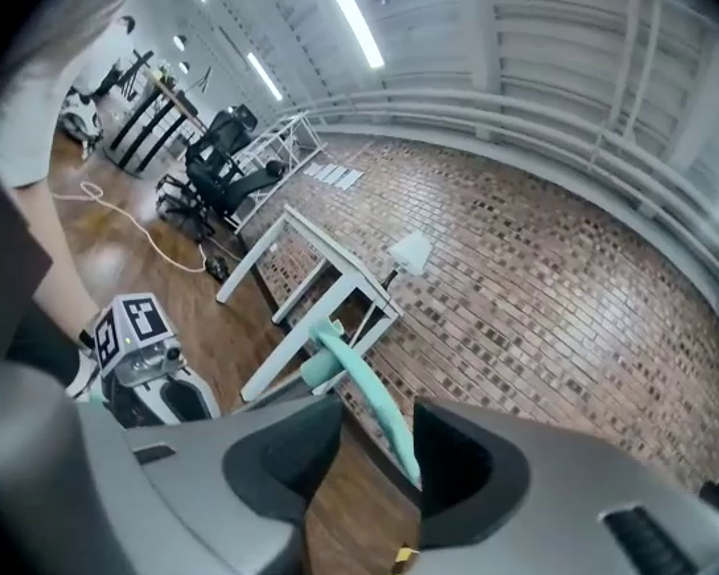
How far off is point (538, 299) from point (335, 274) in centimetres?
136.7

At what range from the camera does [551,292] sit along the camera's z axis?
2.694ft

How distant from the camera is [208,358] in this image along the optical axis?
730 mm

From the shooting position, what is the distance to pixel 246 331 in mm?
1144

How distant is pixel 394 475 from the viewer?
796mm

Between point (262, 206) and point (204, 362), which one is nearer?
point (204, 362)

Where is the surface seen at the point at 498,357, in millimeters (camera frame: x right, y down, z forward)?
(714, 364, 841)

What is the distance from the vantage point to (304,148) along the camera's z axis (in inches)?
119.81

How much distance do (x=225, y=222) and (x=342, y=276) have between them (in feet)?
9.26

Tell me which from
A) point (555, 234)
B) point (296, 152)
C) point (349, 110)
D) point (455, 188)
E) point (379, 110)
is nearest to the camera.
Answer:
point (555, 234)

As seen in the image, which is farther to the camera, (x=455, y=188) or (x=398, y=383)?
(x=455, y=188)

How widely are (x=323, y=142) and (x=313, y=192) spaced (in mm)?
1460

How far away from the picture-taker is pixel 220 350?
2.716 ft

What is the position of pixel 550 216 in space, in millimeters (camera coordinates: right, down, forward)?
(1301, -514, 969)

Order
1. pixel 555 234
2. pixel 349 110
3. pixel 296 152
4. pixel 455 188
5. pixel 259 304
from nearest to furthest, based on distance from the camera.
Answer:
pixel 555 234
pixel 455 188
pixel 259 304
pixel 349 110
pixel 296 152

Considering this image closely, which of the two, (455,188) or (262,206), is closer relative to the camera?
(455,188)

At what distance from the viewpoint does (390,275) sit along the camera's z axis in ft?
3.42

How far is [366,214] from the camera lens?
166.9 cm

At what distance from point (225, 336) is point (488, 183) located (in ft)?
6.78

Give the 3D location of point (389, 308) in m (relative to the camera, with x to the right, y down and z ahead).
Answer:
(0.154, 0.111, 1.020)

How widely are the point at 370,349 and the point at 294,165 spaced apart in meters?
2.96

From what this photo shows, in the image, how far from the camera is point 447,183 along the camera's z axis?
4.753 feet

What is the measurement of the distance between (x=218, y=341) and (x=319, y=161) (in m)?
2.64
